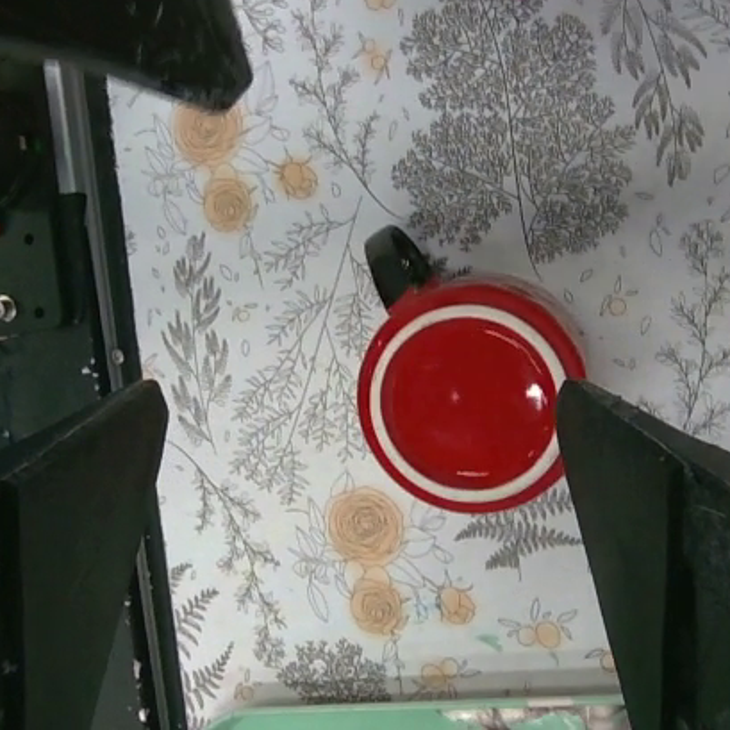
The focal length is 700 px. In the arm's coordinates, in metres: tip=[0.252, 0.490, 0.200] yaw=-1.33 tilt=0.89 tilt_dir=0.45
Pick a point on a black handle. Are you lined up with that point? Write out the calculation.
Black handle: at (398, 266)
Where the gripper would land if lowered vertically: (429, 363)
Gap right in the picture ≈ -0.017 m
Gap up in the picture ≈ 0.036 m
Picture right, in the arm's axes = (cos(yaw), sin(yaw)) = (cos(-1.33), sin(-1.33)) = (0.238, -0.971)
Picture up, in the arm's axes = (-sin(yaw), cos(yaw)) = (0.971, 0.238)
Move = gap right * picture right + gap up * picture up = -0.017 * (0.238, -0.971) + 0.036 * (0.971, 0.238) = (0.031, 0.025) m
Goal = tip + move = (0.252, 0.490) + (0.031, 0.025) = (0.283, 0.515) m
Distance to move = sqrt(0.031^2 + 0.025^2) = 0.040 m
Lined up (within 0.02 m)? 0.040 >= 0.02, so no
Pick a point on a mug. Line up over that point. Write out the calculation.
Mug: at (466, 365)
Where the gripper would land if lowered vertically: (429, 363)
Gap right in the picture ≈ 0.013 m
Gap up in the picture ≈ 0.000 m
Picture right, in the arm's axes = (cos(yaw), sin(yaw)) = (cos(-1.33), sin(-1.33)) = (0.238, -0.971)
Picture up, in the arm's axes = (-sin(yaw), cos(yaw)) = (0.971, 0.238)
Move = gap right * picture right + gap up * picture up = 0.013 * (0.238, -0.971) + 0.000 * (0.971, 0.238) = (0.003, -0.013) m
Goal = tip + move = (0.252, 0.490) + (0.003, -0.013) = (0.255, 0.477) m
Distance to move = sqrt(0.003^2 + (-0.013)^2) = 0.013 m
Lined up to begin with (within 0.02 m)? 0.013 < 0.02, so yes
